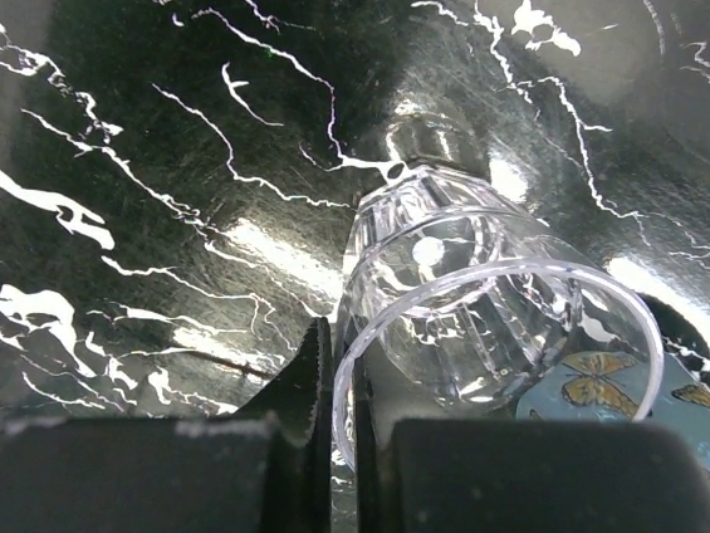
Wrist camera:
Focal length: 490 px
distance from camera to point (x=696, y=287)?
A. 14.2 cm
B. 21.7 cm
B
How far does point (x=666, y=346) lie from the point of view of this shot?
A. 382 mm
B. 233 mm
B
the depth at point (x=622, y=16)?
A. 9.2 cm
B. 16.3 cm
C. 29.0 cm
B
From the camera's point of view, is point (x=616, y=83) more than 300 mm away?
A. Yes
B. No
B
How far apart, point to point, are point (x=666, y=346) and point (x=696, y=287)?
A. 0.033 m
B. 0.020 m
A
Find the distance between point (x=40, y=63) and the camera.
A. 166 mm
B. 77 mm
A
